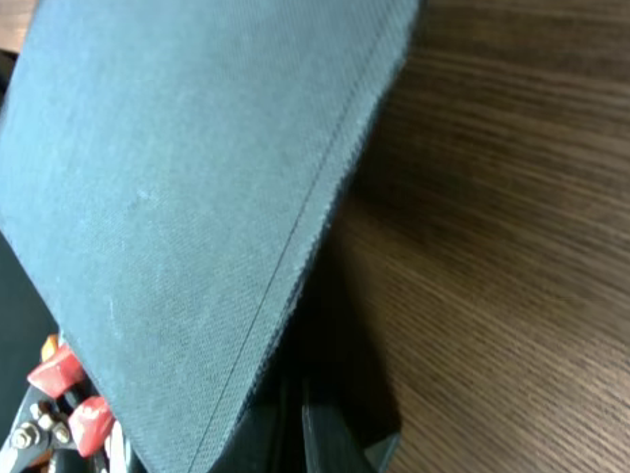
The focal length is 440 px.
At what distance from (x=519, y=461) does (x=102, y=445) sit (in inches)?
7.12

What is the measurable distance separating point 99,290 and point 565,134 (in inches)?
5.16

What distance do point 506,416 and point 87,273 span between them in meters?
0.125

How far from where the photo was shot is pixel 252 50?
88 millimetres

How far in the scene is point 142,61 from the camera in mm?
113

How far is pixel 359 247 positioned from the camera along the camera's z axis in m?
0.156

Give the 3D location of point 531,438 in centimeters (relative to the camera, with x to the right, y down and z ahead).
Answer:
(5.7, 5.4, 11.9)

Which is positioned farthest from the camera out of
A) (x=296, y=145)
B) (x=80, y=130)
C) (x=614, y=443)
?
(x=80, y=130)

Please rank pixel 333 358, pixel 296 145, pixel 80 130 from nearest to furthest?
pixel 296 145
pixel 80 130
pixel 333 358

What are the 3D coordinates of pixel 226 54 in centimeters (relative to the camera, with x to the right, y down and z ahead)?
(-1.9, -3.9, 9.3)

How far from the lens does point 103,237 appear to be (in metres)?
0.120

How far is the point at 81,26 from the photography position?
0.138 meters

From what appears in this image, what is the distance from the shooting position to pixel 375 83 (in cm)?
7.0

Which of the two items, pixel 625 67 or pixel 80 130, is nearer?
pixel 625 67

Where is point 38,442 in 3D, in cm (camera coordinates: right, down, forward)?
(-13.6, 10.2, 20.9)

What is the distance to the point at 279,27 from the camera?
3.30 inches

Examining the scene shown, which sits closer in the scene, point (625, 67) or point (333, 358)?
point (625, 67)

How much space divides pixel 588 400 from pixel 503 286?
34 millimetres

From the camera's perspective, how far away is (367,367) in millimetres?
152

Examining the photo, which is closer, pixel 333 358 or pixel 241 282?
pixel 241 282

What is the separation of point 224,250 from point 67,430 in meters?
0.185

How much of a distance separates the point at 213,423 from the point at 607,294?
0.316ft

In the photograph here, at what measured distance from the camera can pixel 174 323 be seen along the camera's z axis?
96 millimetres
